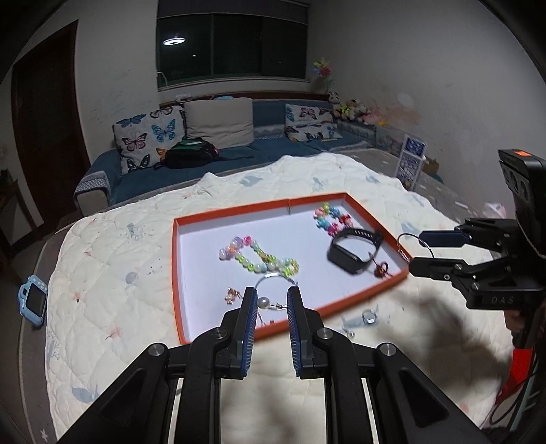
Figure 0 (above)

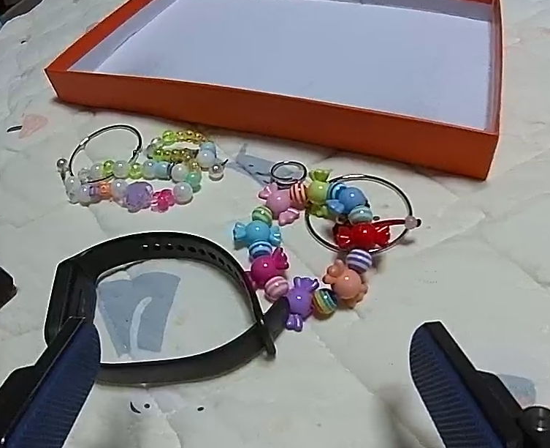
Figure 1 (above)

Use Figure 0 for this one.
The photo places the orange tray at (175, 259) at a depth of 0.24 m.
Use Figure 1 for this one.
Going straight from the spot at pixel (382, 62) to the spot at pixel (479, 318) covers 0.19 m.
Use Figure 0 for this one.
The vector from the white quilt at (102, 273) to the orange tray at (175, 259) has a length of 0.14 m.
